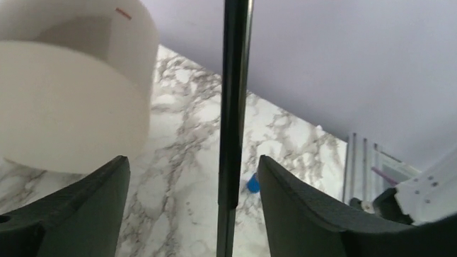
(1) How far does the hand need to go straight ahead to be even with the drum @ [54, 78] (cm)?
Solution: 17 cm from the fingertips.
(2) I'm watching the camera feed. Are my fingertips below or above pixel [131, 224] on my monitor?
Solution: The fingertips appear above pixel [131, 224] in the image.
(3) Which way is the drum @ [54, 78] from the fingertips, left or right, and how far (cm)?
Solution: 16 cm left.
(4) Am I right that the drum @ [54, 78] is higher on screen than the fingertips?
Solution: Yes.
